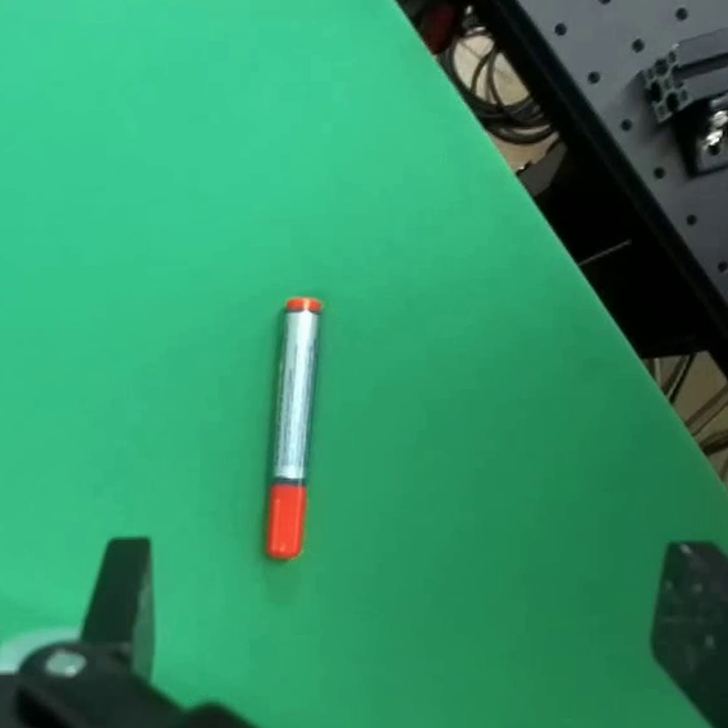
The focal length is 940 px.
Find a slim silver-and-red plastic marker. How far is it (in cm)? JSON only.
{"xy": [294, 407], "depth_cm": 46.3}
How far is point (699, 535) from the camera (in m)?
0.496
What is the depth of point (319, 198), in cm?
48.0
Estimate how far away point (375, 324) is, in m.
0.481
